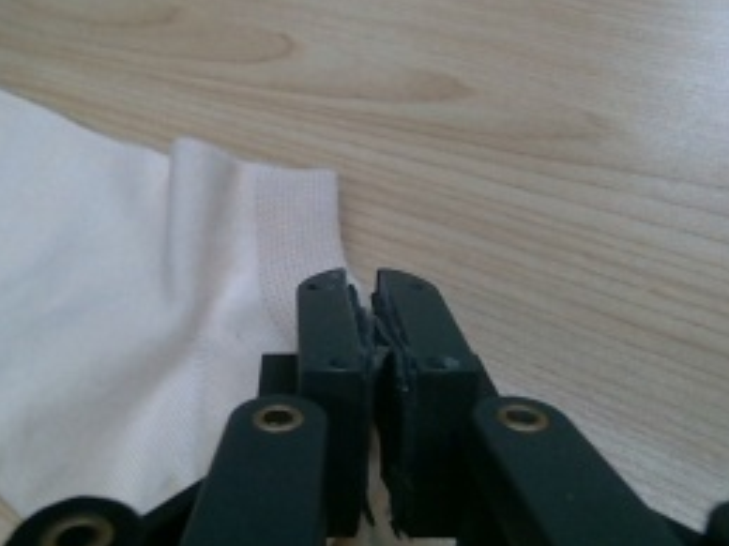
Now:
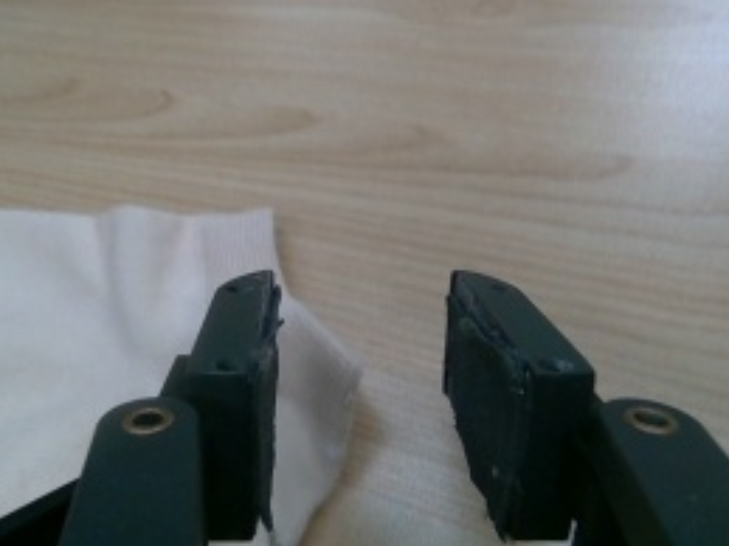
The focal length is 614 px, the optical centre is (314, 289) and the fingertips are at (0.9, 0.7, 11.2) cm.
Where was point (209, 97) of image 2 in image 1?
[335, 47]
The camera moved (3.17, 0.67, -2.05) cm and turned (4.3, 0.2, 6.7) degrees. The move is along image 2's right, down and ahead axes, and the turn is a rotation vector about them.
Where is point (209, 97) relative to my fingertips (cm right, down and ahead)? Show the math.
Match in image 1: (335, 47)
Lens distortion: small
Corrected for the turn = (335, 47) rotated by (-4.3, -0.2, -6.7) degrees = (307, 98)
Parallax in x = 307 - 209 = 98 px
Pixels from centre = 307 - 314 = -7 px
Depth = (focal length * move right - pixels from centre * move ahead) / parallax = (614 * 3.17 - (-7) * (-2.05)) / 98 = (1946.38 - 14.35) / 98 = 1932.03 / 98 = 19.7 cm
Right of the camera = (x - centre x) * depth / focal length = (209 - 314) * 19.7 / 614 = -3.4 cm
Down from the camera = (y - centre y) * depth / focal length = (97 - 289) * 19.7 / 614 = -6.2 cm
From the fingertips = (right, down, depth) - fingertips = (-3.4, -6.2, 19.7) - (0.9, 0.7, 11.2) = (-4.3, -6.9, 8.5) cm
Is that point where the fingertips would close? no
